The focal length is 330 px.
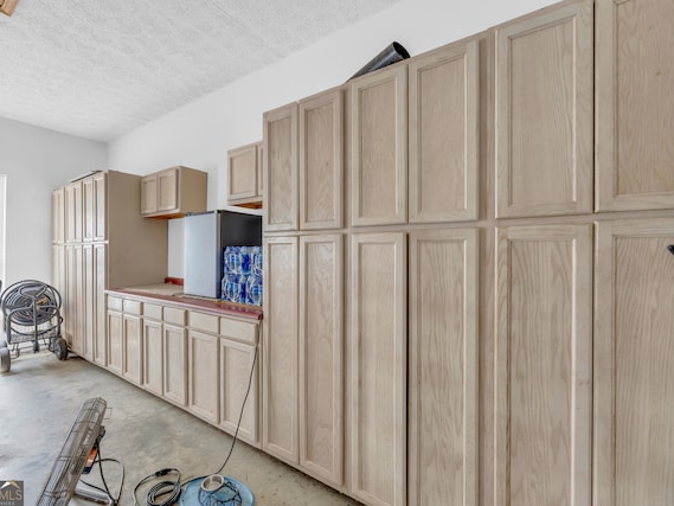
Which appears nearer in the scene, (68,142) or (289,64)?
(289,64)

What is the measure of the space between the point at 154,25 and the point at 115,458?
3.15 m

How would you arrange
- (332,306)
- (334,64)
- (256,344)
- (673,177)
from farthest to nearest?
(334,64), (256,344), (332,306), (673,177)

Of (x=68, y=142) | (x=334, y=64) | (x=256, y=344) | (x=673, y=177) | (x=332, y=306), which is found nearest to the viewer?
(x=673, y=177)

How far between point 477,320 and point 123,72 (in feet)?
12.4

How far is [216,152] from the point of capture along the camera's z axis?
3.57 metres

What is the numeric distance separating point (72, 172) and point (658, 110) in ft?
20.5

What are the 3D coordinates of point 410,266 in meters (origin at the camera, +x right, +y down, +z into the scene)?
(0.35, 0.06, 1.60)

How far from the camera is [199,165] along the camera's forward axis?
147 inches

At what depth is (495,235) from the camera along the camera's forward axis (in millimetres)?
1381

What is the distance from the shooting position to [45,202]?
459 cm

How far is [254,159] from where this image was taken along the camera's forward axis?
281 centimetres

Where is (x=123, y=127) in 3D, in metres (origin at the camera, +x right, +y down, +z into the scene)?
(-2.99, -1.75, 4.53)

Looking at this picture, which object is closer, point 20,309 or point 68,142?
point 20,309

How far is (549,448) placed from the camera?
128 cm

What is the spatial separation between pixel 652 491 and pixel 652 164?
1.08m

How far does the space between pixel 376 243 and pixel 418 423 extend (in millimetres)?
884

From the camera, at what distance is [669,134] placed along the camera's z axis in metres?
1.10

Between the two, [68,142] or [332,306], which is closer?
[332,306]

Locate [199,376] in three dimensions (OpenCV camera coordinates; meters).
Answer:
(-1.09, 0.98, 2.59)

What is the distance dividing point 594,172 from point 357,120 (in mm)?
1057

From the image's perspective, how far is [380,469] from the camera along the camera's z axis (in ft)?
5.54

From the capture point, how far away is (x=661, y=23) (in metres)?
1.10
